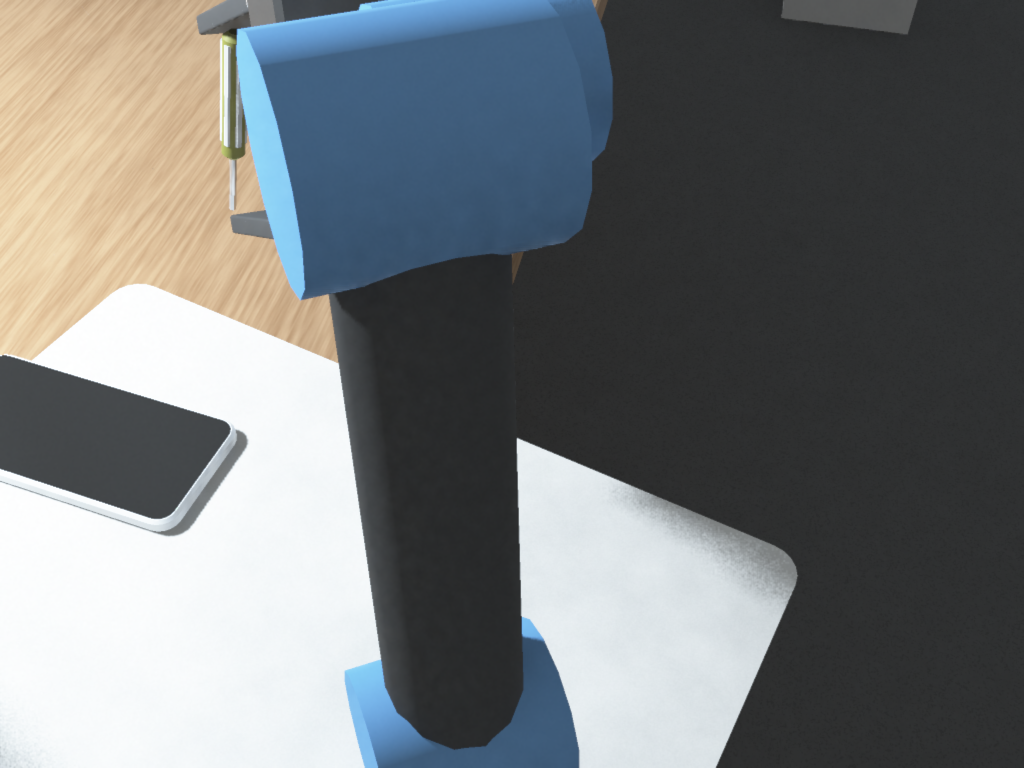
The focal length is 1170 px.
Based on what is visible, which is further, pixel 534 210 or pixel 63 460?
pixel 63 460

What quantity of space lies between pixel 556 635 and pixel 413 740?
0.609 feet

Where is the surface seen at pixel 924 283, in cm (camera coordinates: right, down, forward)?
(60.7, -14.8, 171.9)

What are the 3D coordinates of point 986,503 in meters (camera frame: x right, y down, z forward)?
(0.581, 0.146, 1.431)

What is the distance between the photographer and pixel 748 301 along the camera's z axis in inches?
66.16

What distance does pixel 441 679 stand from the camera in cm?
32.1

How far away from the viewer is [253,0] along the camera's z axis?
0.440 meters

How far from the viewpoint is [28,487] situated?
0.563 metres

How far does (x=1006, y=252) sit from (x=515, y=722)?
164.2cm

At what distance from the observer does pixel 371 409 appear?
268 mm

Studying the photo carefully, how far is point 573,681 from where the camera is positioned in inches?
19.79

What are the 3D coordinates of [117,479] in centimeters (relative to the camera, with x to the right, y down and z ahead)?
(-19.0, 4.6, 56.3)

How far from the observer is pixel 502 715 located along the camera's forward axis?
0.341 metres

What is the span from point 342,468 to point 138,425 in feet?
0.346

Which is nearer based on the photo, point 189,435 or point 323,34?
point 323,34

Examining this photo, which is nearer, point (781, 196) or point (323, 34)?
point (323, 34)

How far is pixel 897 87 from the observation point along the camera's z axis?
2.098 meters

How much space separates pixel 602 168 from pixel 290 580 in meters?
1.454

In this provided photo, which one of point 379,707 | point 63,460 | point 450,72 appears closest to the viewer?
point 450,72

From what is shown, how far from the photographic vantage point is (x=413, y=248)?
0.231 m

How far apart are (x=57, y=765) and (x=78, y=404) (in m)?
0.194

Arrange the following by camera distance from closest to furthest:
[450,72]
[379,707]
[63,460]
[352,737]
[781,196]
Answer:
[450,72] < [379,707] < [352,737] < [63,460] < [781,196]

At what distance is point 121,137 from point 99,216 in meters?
0.085
